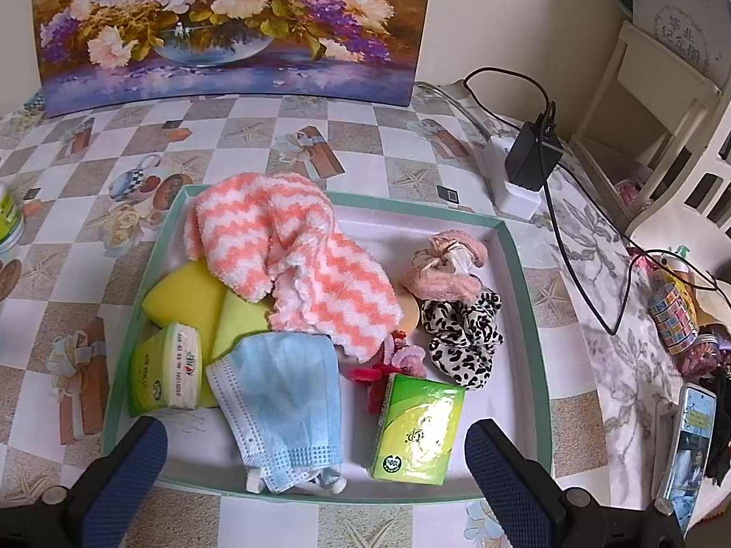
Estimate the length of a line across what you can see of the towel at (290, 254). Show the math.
Physical size ≈ 15.3 cm
Edges: (212, 186), (385, 337)
Size in the image = √((385 − 212)² + (337 − 186)²) = 230 px
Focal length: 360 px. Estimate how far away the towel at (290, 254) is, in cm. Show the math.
Distance = focal length × physical size ÷ size in the image = 360 × 15.3 ÷ 230 = 23.9 cm
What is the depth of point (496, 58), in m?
0.412
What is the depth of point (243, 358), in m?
0.193
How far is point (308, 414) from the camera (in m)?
0.191
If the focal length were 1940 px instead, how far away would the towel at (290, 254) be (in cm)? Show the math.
Distance = focal length × physical size ÷ size in the image = 1940 × 15.3 ÷ 230 = 129.1 cm
